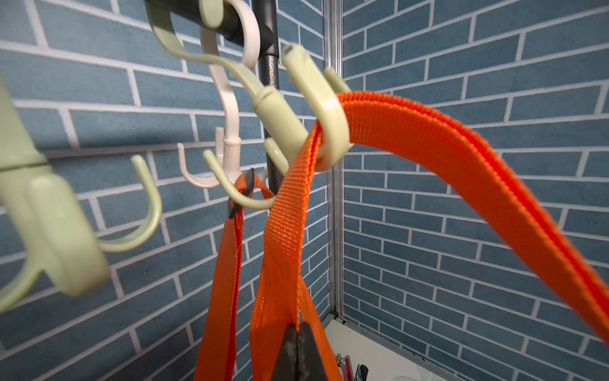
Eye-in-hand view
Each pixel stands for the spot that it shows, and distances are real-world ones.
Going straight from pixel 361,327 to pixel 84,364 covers 64 cm.
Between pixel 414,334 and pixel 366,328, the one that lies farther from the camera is pixel 366,328.
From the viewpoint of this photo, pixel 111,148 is 23 cm away.
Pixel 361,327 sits 66 cm from the camera.
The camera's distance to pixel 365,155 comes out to 52 cm.
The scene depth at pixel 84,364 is 24 cm.
